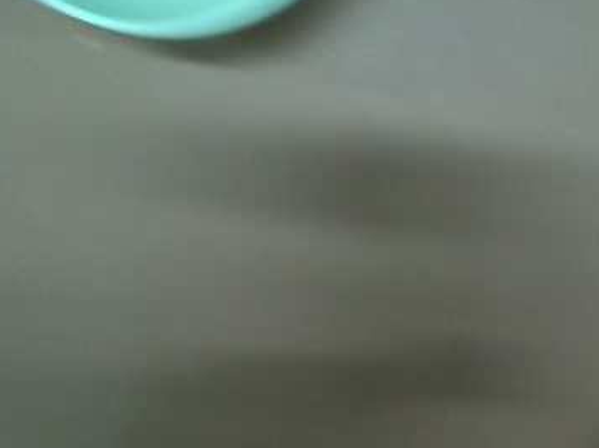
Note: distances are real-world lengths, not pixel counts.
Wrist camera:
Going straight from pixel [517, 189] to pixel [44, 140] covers 0.189 m.
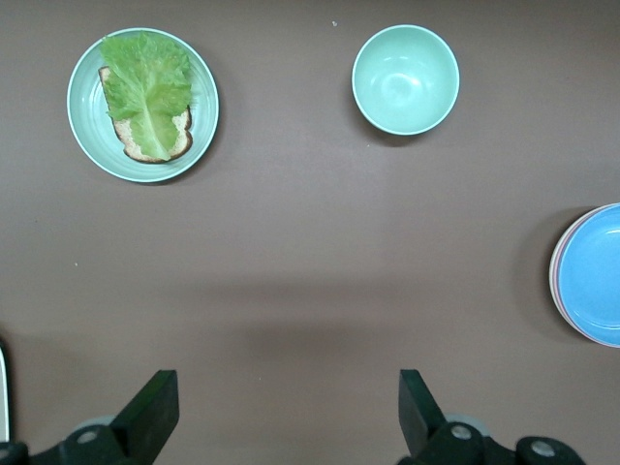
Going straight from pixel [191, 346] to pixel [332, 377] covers 0.209 m.
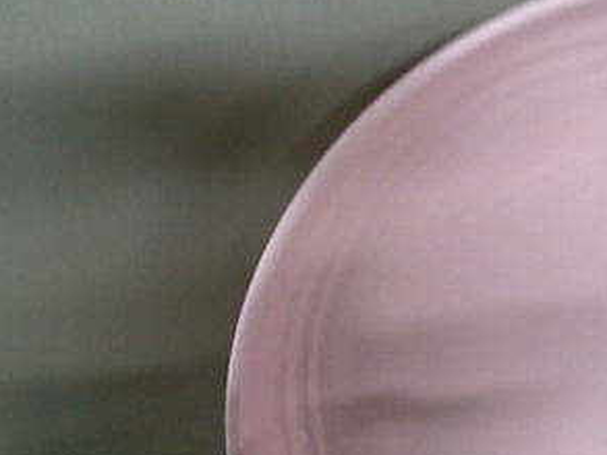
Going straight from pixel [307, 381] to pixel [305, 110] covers 0.062 m.
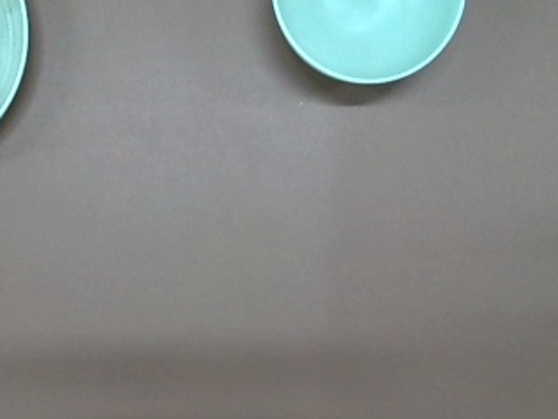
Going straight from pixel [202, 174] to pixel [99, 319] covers 0.137 m.
